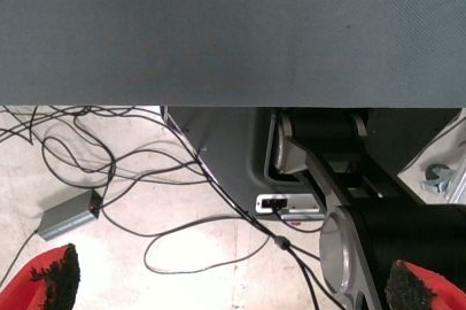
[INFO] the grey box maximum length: 0.23 meters
